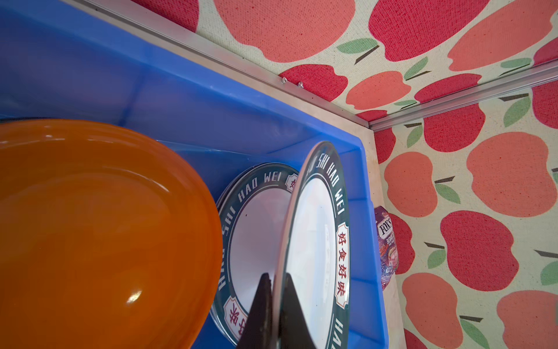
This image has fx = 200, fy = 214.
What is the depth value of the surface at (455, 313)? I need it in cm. 53.3
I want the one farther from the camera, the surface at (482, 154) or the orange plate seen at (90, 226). surface at (482, 154)
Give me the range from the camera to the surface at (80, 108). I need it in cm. 11.5
